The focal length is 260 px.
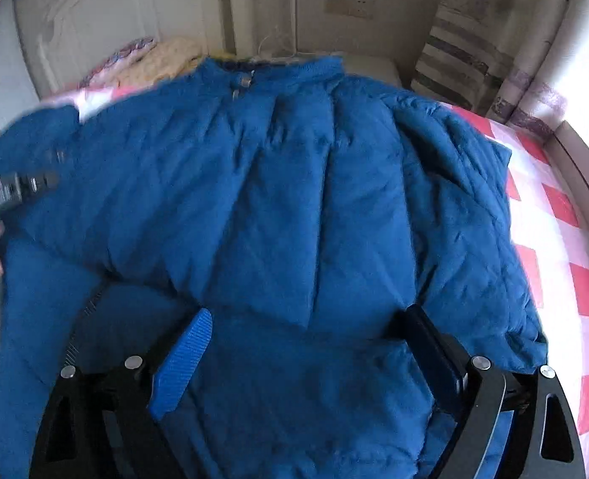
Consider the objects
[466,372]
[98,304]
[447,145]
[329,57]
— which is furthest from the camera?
[329,57]

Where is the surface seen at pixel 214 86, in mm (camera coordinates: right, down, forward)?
(-96, -180, 261)

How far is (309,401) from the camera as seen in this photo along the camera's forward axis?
3.59 inches

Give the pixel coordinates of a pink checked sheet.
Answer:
[559, 231]

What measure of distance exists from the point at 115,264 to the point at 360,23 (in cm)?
100.0

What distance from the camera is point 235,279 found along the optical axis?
12.0cm

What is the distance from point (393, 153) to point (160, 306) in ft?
0.565

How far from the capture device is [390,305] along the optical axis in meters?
0.109

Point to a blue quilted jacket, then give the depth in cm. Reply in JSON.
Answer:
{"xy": [288, 180], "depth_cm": 15.3}

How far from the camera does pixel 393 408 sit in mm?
85

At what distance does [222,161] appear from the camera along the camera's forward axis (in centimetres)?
16.8

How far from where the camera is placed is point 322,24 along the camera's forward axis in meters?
0.698

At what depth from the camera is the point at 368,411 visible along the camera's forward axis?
0.280ft

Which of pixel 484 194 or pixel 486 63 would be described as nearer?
pixel 484 194

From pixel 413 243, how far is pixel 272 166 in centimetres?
9.7

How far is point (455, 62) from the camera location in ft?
1.471

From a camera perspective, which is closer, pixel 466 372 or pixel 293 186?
pixel 466 372

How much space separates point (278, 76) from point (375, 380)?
11.39 inches

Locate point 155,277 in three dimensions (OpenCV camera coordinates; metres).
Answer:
(-0.074, 0.020, 0.124)
